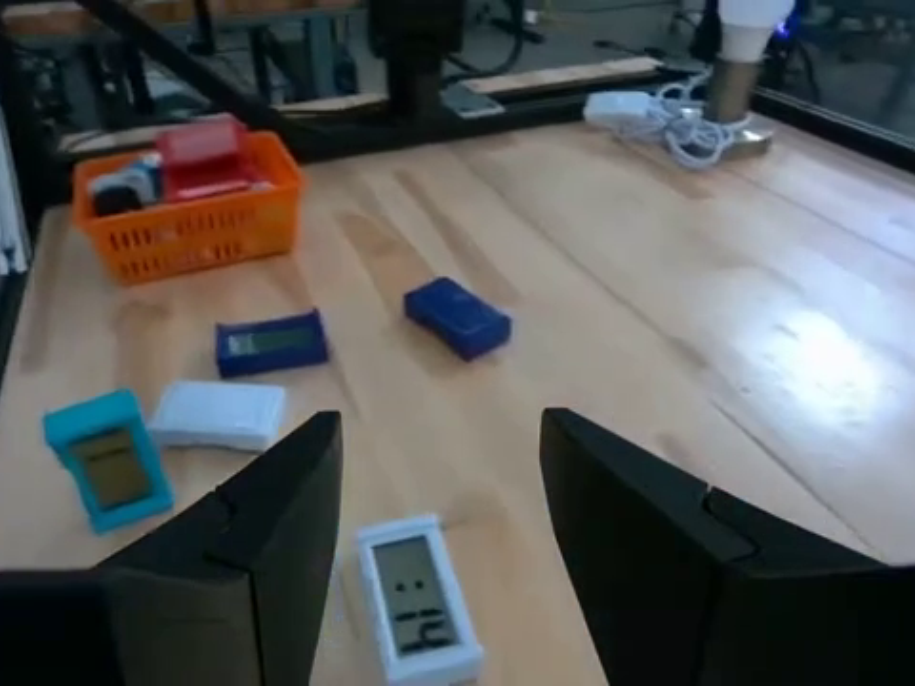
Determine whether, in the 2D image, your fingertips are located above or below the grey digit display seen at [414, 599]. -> above
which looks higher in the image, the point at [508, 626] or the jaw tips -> the jaw tips
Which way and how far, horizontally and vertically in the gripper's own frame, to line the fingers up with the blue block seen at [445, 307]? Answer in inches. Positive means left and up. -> [-0.7, -2.3]
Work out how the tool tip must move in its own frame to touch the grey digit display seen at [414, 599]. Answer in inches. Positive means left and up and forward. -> [0.1, -5.0, 3.9]
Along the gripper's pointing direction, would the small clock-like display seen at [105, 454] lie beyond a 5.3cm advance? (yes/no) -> yes
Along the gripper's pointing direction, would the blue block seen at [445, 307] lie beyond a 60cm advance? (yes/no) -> no
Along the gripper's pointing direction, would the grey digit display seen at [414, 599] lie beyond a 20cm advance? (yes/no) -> no
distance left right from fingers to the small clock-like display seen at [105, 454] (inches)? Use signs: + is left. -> 5.0
